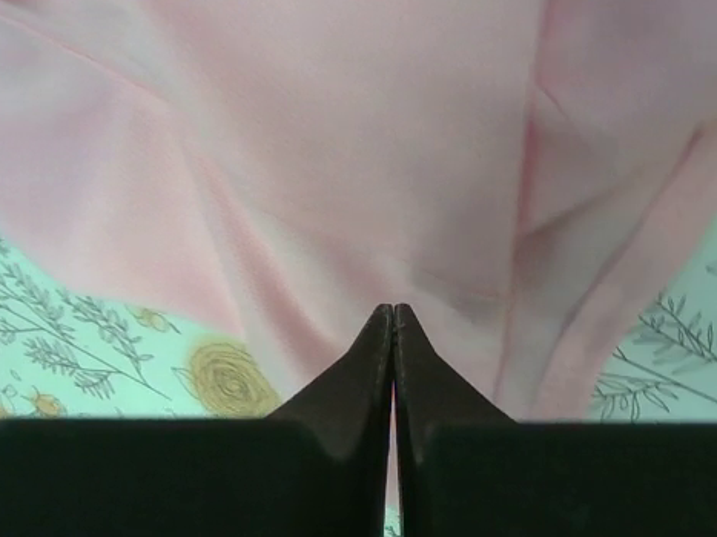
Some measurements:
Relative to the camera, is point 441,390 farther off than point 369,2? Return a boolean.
False
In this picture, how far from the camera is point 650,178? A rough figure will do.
13 cm
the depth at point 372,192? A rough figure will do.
16 cm
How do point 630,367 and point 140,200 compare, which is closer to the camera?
Point 630,367
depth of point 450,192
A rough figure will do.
15 cm
